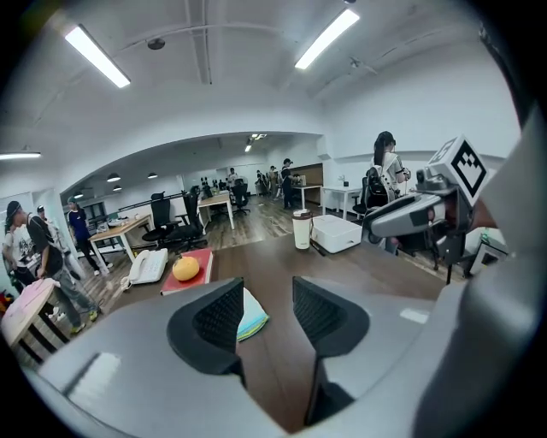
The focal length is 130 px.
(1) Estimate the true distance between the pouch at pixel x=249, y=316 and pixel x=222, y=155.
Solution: It's about 552.8 cm.
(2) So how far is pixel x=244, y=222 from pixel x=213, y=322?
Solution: It's about 339.8 cm.
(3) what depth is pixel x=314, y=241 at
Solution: Pixel x=314, y=241 sits about 67.1 cm away.
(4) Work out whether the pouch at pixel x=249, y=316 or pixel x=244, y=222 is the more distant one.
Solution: It's pixel x=244, y=222.
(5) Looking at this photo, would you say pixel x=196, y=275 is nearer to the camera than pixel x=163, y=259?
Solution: Yes
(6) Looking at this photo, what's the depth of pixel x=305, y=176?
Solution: 415.2 cm.
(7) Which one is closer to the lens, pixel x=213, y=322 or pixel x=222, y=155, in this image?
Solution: That's pixel x=213, y=322.
